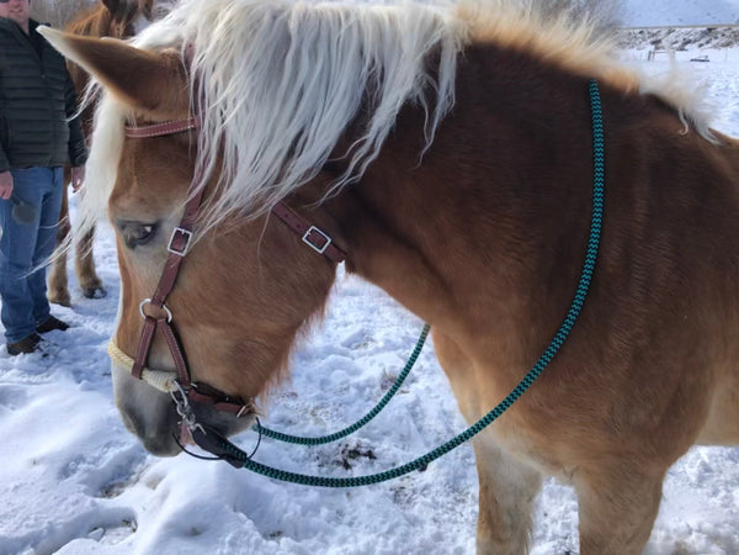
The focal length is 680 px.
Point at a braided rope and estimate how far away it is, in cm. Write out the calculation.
Position in the image: (526, 379)
Edges: (345, 486), (604, 149)
Apparent size = sqrt((604 - 345)^2 + (486 - 149)^2) = 425 px
Physical size: about 68.6 cm
Distance from the camera = focal length * physical size / apparent size = 680 * 68.6 / 425 = 109.8 cm
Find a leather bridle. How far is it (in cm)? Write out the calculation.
Position in the image: (170, 278)
Edges: (185, 421), (197, 120)
Apparent size = sqrt((197 - 185)^2 + (421 - 120)^2) = 301 px
Physical size: about 46.1 cm
Distance from the camera = focal length * physical size / apparent size = 680 * 46.1 / 301 = 104.1 cm
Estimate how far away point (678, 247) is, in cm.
111.7
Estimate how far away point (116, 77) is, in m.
0.937
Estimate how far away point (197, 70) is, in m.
0.982
